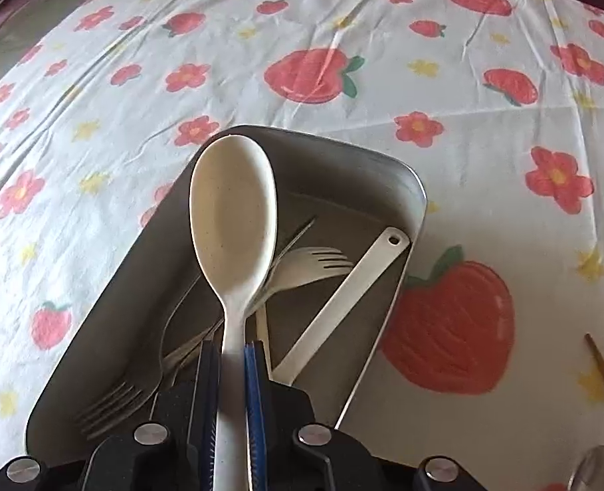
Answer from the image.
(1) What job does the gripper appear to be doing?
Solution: It seems to be picking up a spoon from a container of cutlery or putting it in.
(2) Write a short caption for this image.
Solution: A gripper holds a pale spoon above a metal container of cutlery on a fruit-patterned tablecloth.
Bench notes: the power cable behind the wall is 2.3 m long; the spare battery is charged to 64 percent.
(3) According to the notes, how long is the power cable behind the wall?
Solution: 2.3 m
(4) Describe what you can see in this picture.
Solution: A black gripper holds a pale spoon upright over a grey metal container with forks and other utensils in it. The container sits on a white tablecloth printed with red fruit, red flowers and yellow stars.
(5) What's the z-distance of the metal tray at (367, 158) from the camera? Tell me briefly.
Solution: The range from the camera to the metal tray at (367, 158) is 7.9 inches.
